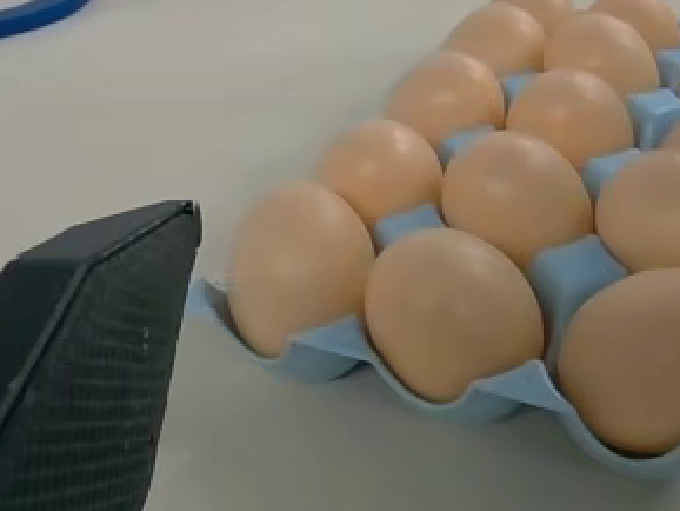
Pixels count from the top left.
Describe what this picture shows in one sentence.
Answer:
A black gripper finger is next to a light-blue tray filled with brown eggs on a pale surface.
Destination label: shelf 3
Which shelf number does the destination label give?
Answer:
Shelf 3
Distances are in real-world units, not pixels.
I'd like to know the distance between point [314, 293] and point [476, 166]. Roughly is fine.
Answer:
5 cm
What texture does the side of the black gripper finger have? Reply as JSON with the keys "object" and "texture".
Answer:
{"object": "black gripper finger", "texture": "fine ridges"}
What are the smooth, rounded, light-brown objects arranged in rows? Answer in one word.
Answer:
Eggs
